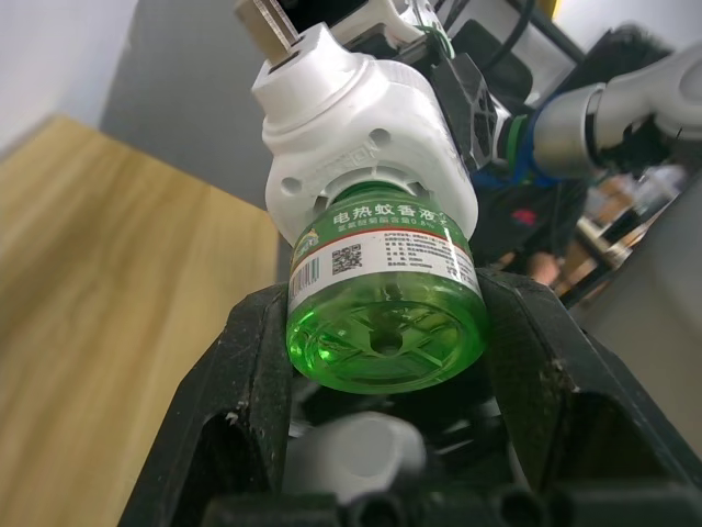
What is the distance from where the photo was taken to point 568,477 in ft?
0.219

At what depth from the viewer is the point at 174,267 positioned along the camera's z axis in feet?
1.486

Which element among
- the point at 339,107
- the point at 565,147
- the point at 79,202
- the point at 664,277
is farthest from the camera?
the point at 79,202

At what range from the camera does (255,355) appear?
2.76 inches

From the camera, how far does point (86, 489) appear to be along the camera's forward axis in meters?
0.277

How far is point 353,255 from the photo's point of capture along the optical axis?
8.3cm

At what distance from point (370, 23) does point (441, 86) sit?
1.72 inches

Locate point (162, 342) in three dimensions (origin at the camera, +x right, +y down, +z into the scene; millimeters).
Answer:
(-168, 71, 383)

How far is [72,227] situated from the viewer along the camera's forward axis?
1.351 ft

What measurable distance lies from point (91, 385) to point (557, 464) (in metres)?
0.348

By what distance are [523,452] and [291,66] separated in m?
0.092

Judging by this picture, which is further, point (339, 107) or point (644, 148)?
point (644, 148)

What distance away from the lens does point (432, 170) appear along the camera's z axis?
0.354 feet

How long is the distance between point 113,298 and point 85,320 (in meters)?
0.035

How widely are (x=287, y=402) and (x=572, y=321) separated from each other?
2.15 inches

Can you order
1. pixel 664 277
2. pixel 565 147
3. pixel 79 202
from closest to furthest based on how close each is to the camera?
pixel 664 277, pixel 565 147, pixel 79 202

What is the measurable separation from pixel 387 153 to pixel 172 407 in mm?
72

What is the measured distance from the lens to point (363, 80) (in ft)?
0.333

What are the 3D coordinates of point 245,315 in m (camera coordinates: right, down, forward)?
(-0.020, 0.010, 0.083)

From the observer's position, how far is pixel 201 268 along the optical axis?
1.561 feet

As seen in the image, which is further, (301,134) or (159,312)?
(159,312)

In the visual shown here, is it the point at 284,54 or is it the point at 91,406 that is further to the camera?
the point at 91,406

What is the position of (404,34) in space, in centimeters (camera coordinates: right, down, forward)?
(2.0, -8.4, 15.9)
